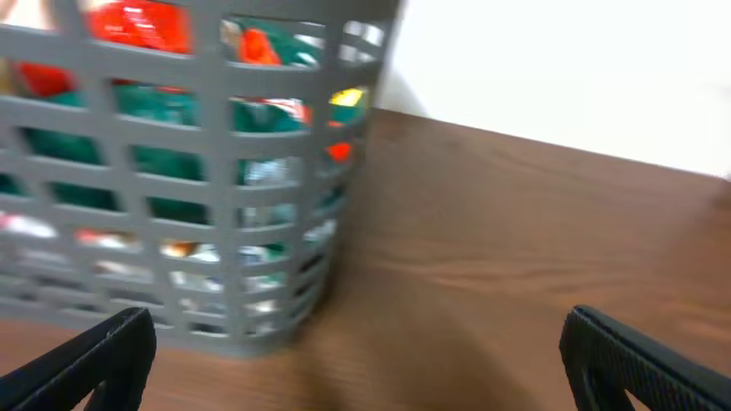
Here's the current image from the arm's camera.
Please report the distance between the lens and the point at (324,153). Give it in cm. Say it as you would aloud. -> Fourteen centimetres
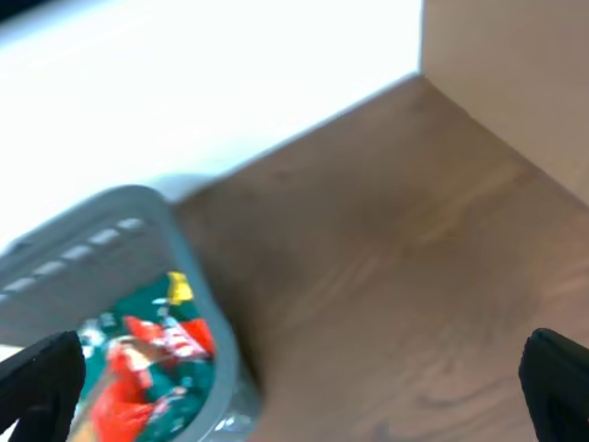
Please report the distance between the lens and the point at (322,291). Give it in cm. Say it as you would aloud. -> Sixty-five centimetres
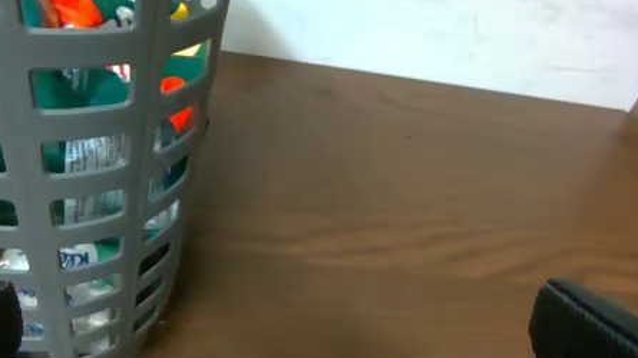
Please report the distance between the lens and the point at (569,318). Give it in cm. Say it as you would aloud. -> Nine centimetres
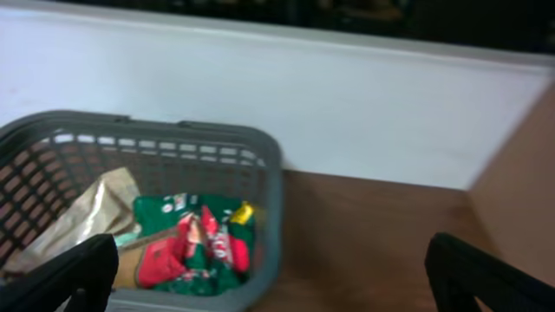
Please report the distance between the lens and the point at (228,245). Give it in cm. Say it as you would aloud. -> Forty-seven centimetres
